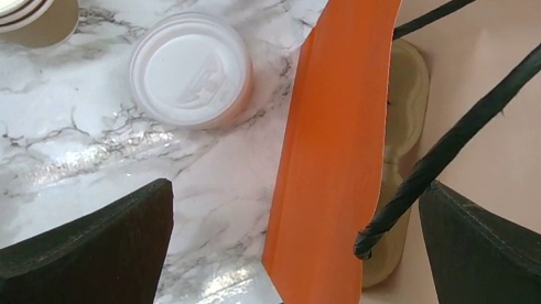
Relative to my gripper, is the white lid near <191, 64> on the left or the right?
Left

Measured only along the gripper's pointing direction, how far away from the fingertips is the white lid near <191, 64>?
187 mm

